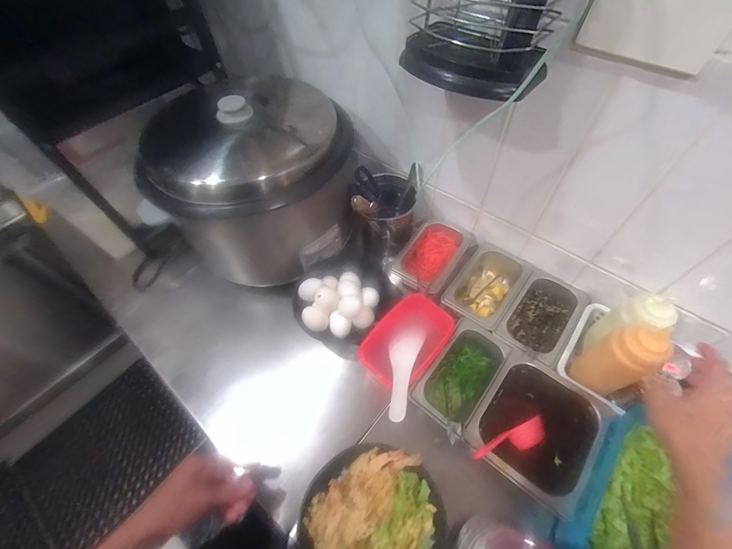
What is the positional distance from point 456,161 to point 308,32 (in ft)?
1.245

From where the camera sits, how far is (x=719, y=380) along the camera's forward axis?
0.351 m

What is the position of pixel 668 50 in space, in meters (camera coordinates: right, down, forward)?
(0.296, -0.219, 0.320)

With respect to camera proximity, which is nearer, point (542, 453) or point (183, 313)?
point (542, 453)

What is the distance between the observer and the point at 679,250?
1.439 feet

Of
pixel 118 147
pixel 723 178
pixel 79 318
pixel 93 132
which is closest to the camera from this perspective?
pixel 723 178

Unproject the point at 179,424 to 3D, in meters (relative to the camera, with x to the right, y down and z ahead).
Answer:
(-0.764, 0.617, 1.347)

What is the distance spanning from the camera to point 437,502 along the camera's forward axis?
1.417ft

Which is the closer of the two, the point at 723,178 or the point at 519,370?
the point at 723,178

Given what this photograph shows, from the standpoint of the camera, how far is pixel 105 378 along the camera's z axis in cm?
147.6

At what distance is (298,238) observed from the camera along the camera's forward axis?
0.661 meters

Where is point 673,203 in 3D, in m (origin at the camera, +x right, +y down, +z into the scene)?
(0.384, -0.089, 0.410)

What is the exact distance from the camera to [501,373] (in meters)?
0.505

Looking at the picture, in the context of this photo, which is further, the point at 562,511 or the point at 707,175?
the point at 562,511

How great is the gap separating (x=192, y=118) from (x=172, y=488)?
627 millimetres

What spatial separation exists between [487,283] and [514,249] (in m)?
0.081

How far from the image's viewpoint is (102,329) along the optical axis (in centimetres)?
150.5

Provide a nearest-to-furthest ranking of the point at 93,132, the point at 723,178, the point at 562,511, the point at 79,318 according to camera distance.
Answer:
1. the point at 723,178
2. the point at 562,511
3. the point at 93,132
4. the point at 79,318

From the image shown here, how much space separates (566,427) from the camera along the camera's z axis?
47.2 cm

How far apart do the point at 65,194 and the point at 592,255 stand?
95.7 cm

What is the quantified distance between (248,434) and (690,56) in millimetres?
808

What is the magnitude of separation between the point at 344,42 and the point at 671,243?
58.8cm

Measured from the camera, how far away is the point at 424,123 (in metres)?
0.569
